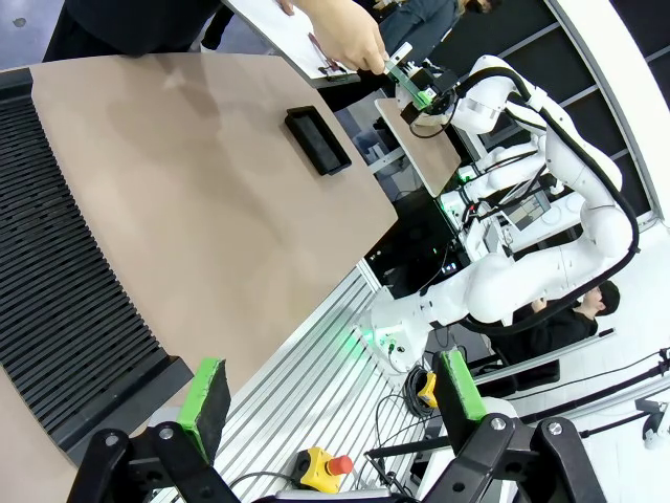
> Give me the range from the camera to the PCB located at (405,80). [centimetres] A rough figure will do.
about 63 cm
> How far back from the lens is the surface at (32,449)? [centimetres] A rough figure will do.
about 25 cm
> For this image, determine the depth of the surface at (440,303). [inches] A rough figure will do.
about 37 in
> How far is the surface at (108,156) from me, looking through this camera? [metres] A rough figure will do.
about 0.47 m
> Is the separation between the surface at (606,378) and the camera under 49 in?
nope
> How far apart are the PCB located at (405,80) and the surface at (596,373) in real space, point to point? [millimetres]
about 3189 mm
